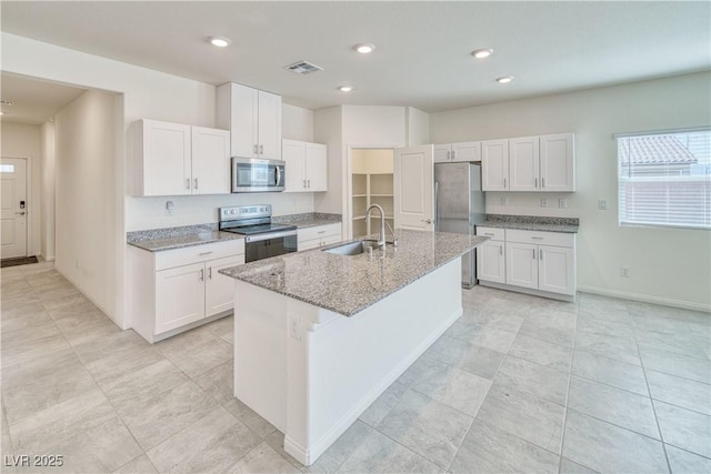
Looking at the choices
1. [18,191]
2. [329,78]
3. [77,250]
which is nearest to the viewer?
[329,78]

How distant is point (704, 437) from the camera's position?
1.92 meters

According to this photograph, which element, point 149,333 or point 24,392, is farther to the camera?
point 149,333

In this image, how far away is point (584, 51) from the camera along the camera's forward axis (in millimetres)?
3076

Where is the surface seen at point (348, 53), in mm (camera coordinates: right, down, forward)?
(-66, -1666, 3094)

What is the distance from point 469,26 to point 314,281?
225 centimetres

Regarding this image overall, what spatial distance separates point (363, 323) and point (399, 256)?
0.59 m

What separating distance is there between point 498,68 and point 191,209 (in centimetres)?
364

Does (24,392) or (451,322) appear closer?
(24,392)

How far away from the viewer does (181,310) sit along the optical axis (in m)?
3.26

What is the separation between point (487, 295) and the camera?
14.5 ft

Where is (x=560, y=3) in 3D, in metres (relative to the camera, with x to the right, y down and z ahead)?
(1.38, -1.57, 2.29)

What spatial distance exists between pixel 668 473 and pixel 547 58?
10.7 ft

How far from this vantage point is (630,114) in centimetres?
407

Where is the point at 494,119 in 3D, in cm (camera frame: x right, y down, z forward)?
(205, -173, 501)

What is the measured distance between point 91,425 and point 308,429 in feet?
4.57

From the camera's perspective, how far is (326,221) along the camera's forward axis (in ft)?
16.5

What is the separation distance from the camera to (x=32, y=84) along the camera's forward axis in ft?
13.0

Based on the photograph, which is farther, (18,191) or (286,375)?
(18,191)

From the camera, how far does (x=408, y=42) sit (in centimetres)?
287

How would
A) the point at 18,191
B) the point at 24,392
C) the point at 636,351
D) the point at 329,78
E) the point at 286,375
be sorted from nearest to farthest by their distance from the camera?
the point at 286,375 < the point at 24,392 < the point at 636,351 < the point at 329,78 < the point at 18,191

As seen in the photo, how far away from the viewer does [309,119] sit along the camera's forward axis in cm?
531

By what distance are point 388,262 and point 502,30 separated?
2040 millimetres
